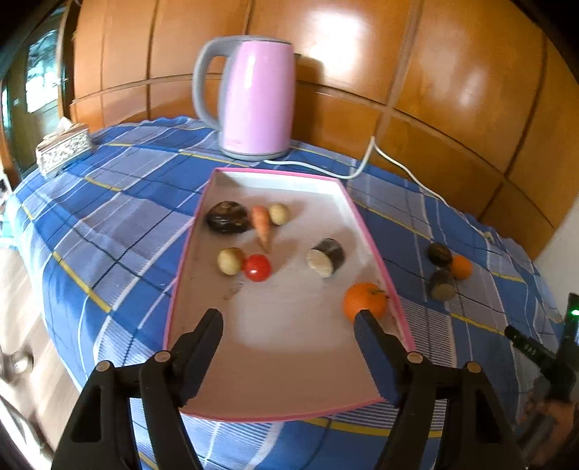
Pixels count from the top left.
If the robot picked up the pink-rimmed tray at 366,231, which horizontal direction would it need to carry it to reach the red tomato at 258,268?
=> left
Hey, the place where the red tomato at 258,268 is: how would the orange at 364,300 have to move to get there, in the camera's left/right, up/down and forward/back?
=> 0.089 meters left, 0.026 meters up, 0.021 meters forward
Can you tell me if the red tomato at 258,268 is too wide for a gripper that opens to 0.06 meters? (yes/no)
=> no
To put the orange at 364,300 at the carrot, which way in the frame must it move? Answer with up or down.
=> up
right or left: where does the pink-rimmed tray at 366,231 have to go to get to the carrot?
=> left
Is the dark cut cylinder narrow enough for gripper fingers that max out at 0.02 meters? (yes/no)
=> no
